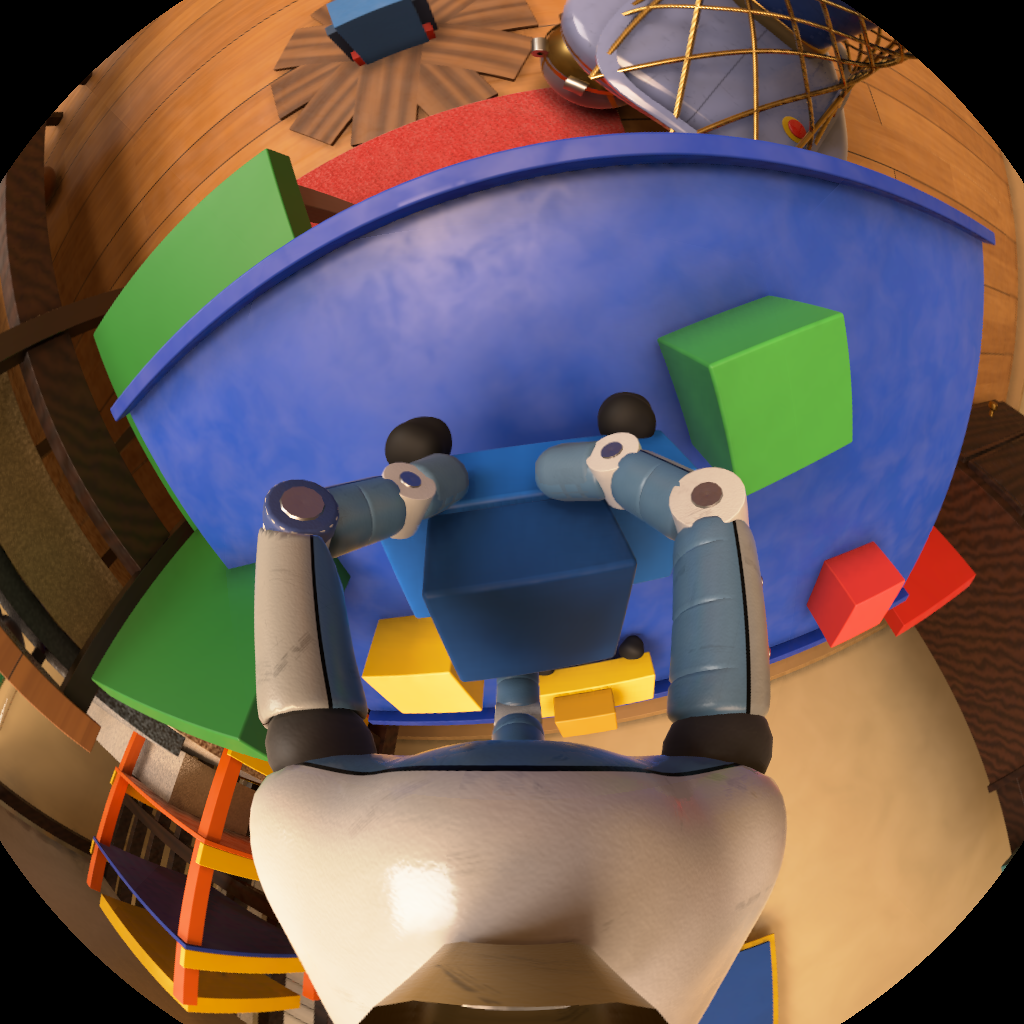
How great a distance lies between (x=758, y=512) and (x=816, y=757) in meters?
1.764

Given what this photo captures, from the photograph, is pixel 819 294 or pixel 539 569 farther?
pixel 819 294

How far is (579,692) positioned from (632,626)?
0.086 metres

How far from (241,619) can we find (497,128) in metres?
0.814

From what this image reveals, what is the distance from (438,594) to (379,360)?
16.8 cm

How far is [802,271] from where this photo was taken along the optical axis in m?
0.150

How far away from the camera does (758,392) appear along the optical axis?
0.453 feet

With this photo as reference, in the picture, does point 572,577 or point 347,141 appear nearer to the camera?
point 572,577

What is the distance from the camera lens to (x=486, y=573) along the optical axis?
0.321ft

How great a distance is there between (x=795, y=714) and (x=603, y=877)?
6.626ft

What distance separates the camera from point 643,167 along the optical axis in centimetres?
12.9

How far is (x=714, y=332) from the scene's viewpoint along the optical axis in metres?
0.157

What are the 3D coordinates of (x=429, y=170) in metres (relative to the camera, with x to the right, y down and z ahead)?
(-0.149, -0.617, 0.447)

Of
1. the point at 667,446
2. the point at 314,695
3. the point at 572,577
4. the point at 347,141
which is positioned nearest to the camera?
the point at 314,695

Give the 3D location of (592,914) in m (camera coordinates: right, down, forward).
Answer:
(0.006, 0.030, 0.015)

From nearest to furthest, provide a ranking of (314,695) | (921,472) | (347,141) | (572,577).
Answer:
(314,695)
(572,577)
(921,472)
(347,141)

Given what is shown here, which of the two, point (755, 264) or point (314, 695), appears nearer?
point (314, 695)

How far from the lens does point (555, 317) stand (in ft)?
0.613

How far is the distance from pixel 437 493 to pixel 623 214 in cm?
18.3

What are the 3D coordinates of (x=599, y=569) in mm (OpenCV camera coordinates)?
(23, 15, 96)

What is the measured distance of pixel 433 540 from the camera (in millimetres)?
110

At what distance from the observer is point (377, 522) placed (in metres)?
0.087

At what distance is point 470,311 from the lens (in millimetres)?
185
